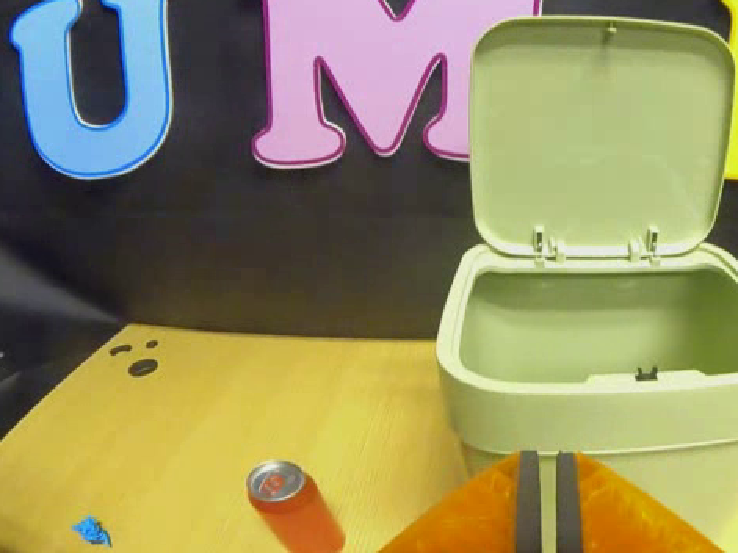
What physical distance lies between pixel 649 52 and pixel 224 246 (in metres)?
0.592

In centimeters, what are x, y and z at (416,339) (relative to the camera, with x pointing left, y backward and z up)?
(-6.8, -75.1, -10.6)

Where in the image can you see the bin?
(621,372)

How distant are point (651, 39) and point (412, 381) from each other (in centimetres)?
54.7

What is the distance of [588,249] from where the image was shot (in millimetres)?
353

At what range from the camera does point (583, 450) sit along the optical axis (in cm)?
20.4

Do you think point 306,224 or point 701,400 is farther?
point 306,224

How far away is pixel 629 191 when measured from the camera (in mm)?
327

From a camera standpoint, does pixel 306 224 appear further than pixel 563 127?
Yes

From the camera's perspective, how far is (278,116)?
553mm

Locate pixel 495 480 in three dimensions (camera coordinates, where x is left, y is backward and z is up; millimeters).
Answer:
(-31, -126, -64)

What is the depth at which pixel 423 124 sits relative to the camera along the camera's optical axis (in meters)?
0.527

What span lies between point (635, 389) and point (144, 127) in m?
0.625

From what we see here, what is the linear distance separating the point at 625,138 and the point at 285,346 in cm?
62.5

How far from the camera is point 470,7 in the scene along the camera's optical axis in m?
0.438

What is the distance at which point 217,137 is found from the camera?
585 mm

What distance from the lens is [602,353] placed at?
39.3cm

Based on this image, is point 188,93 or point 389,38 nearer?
point 389,38
